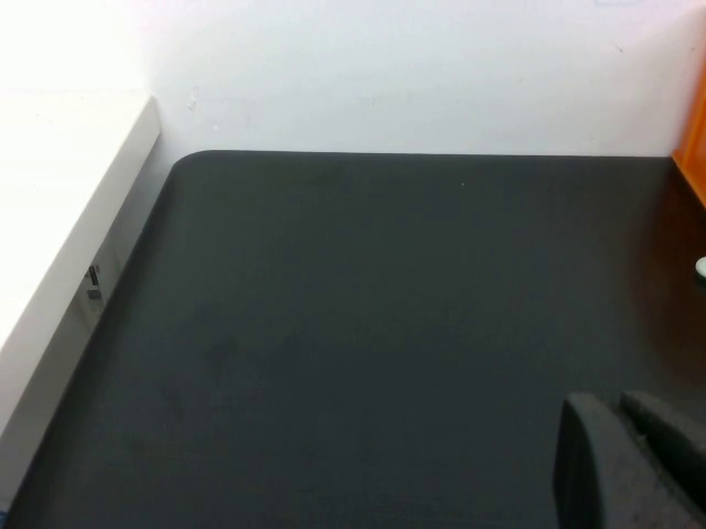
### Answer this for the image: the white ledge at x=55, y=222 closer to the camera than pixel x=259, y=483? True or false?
False.

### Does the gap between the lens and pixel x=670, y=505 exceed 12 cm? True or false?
False.

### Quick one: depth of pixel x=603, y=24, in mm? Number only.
487

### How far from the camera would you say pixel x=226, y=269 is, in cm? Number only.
44

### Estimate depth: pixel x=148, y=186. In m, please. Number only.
0.57

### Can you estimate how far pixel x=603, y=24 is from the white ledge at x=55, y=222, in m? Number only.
0.40

